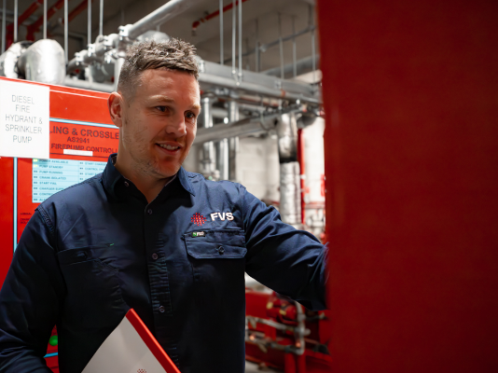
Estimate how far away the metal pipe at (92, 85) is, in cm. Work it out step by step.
Opposite edges: (64, 81), (115, 89)
Real size ≈ 33.0 cm
Apparent size = √((115 − 64)² + (89 − 81)²) = 52 px
Focal length ≈ 420 px
Distance from the camera = focal length × real size ÷ apparent size = 420 × 33.0 ÷ 52 = 266.5 cm
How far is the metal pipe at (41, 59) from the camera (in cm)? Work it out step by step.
Opposite edges: (17, 61), (65, 61)
Real size ≈ 21.0 cm
Apparent size = 65 − 17 = 48 px
Distance from the camera = focal length × real size ÷ apparent size = 420 × 21.0 ÷ 48 = 183.8 cm
